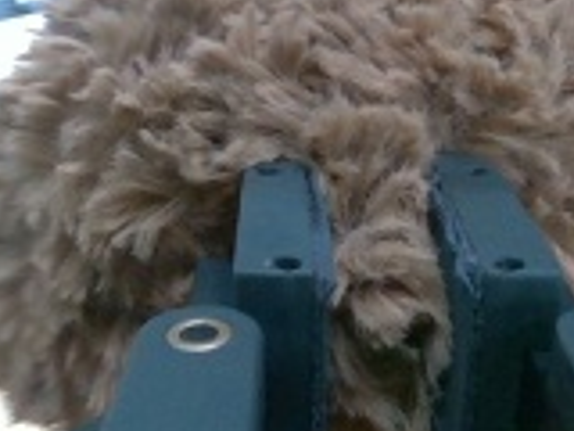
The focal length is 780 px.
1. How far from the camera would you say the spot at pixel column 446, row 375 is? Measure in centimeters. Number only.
8.7
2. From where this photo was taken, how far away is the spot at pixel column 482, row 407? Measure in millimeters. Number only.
80
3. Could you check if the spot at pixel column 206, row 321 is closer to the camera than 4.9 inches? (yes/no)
yes
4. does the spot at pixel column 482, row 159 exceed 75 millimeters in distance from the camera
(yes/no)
yes
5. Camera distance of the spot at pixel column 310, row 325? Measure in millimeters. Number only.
79
